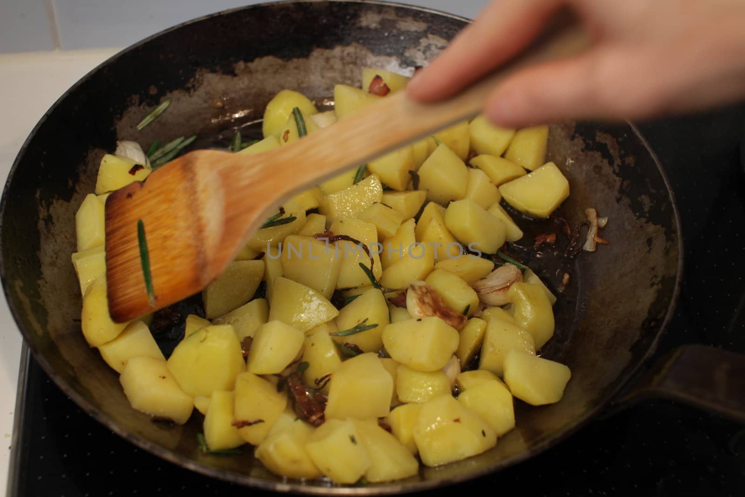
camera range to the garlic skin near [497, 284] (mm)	367
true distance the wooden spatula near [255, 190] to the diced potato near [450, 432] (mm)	117
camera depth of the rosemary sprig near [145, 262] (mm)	314
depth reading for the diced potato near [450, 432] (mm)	306
